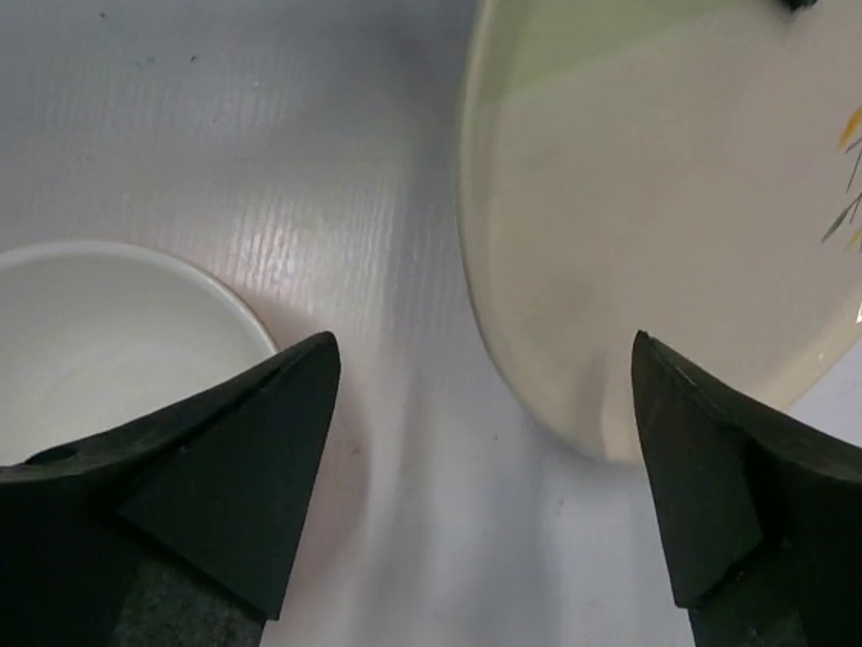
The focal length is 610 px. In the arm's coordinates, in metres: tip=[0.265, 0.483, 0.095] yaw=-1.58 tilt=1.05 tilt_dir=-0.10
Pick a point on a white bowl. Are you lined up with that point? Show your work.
White bowl: at (117, 331)
Going straight down, the gripper lands at: (482, 349)
Gap right in the image ≈ -0.108 m
Gap up in the image ≈ 0.007 m
Image right, in the arm's axes = (cos(yaw), sin(yaw)) = (cos(-1.58), sin(-1.58)) = (-0.009, -1.000)
Image up, in the arm's axes = (-sin(yaw), cos(yaw)) = (1.000, -0.009)
Move = gap right × image right + gap up × image up = -0.108 × (-0.009, -1.000) + 0.007 × (1.000, -0.009) = (0.008, 0.108) m
New position = tip + move = (0.265, 0.483) + (0.008, 0.108) = (0.273, 0.591) m
Length of the move = √(0.008² + 0.108²) = 0.108 m
Lined up (within 0.02 m)? 0.108 ≥ 0.02, so no
